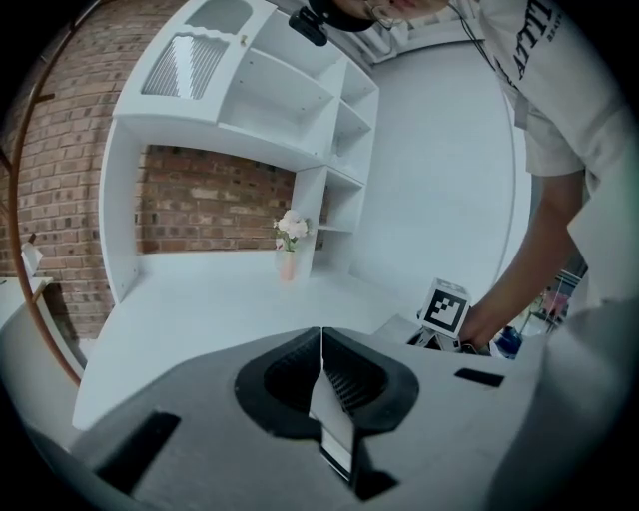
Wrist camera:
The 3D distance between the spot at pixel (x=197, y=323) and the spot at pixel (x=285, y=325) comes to 232mm.
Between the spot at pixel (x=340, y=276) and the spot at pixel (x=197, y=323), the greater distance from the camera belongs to the spot at pixel (x=340, y=276).
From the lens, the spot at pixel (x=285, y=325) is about 384mm away.
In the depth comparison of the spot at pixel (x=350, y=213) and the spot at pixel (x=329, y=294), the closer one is the spot at pixel (x=329, y=294).
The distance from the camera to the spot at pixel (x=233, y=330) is 321mm.
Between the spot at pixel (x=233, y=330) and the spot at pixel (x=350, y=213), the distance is 741mm.
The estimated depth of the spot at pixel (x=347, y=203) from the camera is 807mm.
